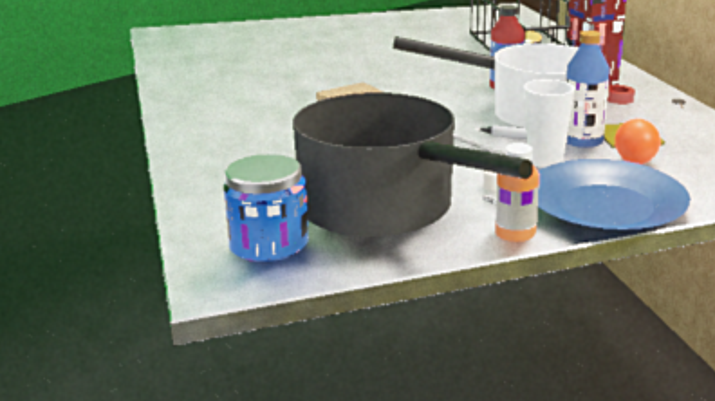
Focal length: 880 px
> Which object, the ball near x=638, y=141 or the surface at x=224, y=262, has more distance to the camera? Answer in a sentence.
Comparing how far the ball near x=638, y=141 and the surface at x=224, y=262 are from the camera, the farther is the ball near x=638, y=141.
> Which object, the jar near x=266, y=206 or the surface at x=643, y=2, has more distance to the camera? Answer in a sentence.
Comparing how far the jar near x=266, y=206 and the surface at x=643, y=2 are from the camera, the farther is the surface at x=643, y=2.
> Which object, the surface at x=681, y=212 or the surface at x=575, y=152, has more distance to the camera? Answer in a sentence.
Comparing how far the surface at x=681, y=212 and the surface at x=575, y=152 are from the camera, the farther is the surface at x=575, y=152.
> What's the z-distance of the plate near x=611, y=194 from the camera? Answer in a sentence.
In camera coordinates, the plate near x=611, y=194 has a depth of 1135mm.
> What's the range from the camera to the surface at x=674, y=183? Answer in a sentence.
The camera is separated from the surface at x=674, y=183 by 1118mm.
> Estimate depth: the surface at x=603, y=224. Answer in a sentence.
The surface at x=603, y=224 appears at a camera distance of 1057mm.
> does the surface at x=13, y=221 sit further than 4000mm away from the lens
No
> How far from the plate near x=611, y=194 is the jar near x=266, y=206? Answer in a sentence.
The distance separating the jar near x=266, y=206 and the plate near x=611, y=194 is roughly 457mm.
